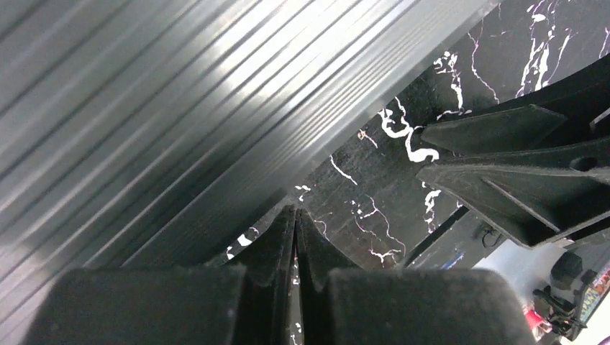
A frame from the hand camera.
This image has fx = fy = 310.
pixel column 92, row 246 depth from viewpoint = 0.136m
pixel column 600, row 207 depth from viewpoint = 0.152m
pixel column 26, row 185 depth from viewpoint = 0.119m
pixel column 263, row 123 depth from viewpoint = 0.145m
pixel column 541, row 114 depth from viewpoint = 0.180m
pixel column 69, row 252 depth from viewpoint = 0.133m
